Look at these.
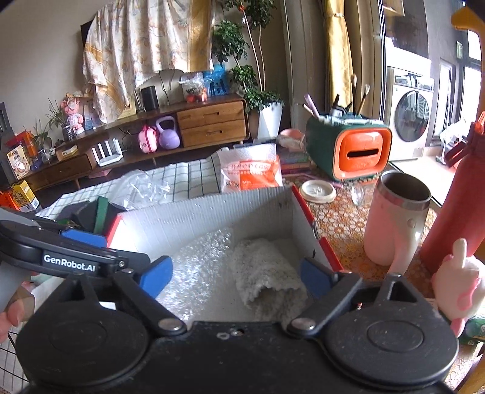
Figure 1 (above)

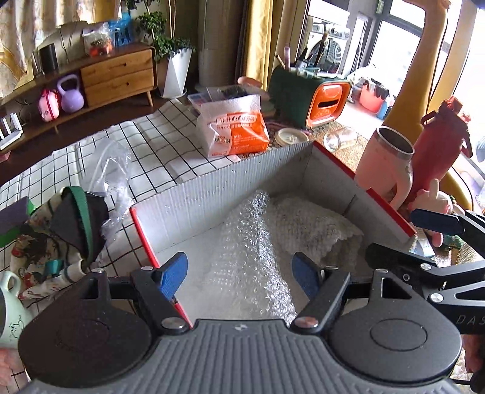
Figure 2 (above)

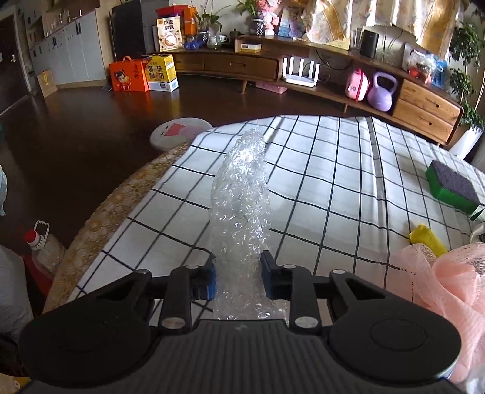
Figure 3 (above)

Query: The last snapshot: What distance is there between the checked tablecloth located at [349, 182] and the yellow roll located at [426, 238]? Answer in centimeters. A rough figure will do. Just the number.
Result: 13
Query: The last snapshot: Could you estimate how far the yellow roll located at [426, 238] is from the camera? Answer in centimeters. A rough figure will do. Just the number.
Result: 20
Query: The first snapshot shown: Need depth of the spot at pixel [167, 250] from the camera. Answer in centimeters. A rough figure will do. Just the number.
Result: 37
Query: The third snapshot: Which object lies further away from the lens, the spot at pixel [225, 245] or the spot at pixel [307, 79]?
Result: spot at pixel [307, 79]
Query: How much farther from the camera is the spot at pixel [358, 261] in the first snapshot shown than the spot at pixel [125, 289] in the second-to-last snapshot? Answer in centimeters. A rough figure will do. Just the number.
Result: 24
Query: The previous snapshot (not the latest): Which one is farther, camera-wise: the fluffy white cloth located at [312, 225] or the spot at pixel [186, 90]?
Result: spot at pixel [186, 90]
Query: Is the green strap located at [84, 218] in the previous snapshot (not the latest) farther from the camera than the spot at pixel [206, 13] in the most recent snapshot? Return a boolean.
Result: False
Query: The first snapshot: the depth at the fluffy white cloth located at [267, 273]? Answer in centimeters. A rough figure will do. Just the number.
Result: 26
